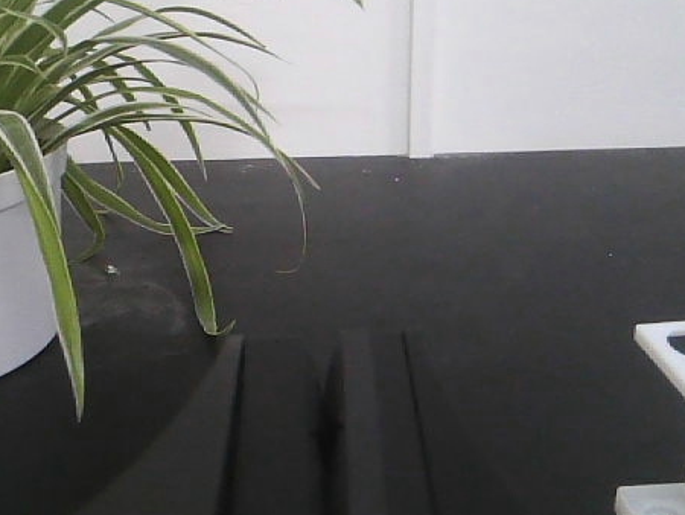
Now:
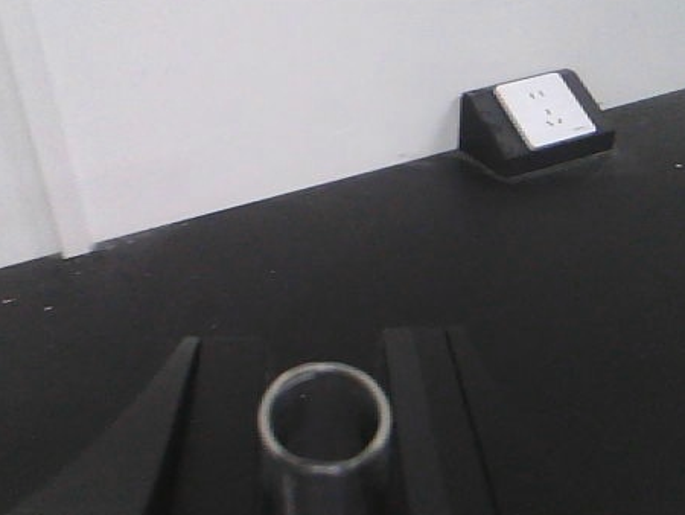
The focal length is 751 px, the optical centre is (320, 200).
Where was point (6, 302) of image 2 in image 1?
[362, 172]
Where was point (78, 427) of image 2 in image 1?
[421, 239]
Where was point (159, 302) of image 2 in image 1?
[489, 190]
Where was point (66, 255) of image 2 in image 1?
[411, 155]
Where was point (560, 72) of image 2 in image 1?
out of view
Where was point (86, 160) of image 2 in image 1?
[445, 78]
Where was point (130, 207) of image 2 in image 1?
[469, 129]
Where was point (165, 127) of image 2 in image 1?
[515, 62]
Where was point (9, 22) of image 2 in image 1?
out of view
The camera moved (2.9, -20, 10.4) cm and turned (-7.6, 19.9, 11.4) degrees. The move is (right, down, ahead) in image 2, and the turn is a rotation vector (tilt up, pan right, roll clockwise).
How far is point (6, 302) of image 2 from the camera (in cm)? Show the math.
Same point in image 1: (362, 172)
Lens distortion: small
Corrected for the turn = (362, 172) rotated by (7.6, -19.9, -11.4) degrees = (77, 86)
Disparity in y = 86 - 302 = -216 px
Pixels from centre = 86 - 200 = -114 px
Depth = (focal length × move down - pixels from centre × move ahead) / disparity = (751 × (-20) - (-114) × 10.4) / (-216) = (-15020 - (-1185.6)) / (-216) = -13834.4 / (-216) = 64.0 cm
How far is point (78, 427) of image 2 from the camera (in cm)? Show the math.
Same point in image 1: (421, 239)
Lens distortion: small
Corrected for the turn = (421, 239) rotated by (7.6, -19.9, -11.4) degrees = (154, 144)
Disparity in y = 144 - 427 = -283 px
Pixels from centre = 144 - 200 = -56 px
Depth = (focal length × move down - pixels from centre × move ahead) / disparity = (751 × (-20) - (-56) × 10.4) / (-283) = (-15020 - (-582.4)) / (-283) = -14437.6 / (-283) = 51.0 cm
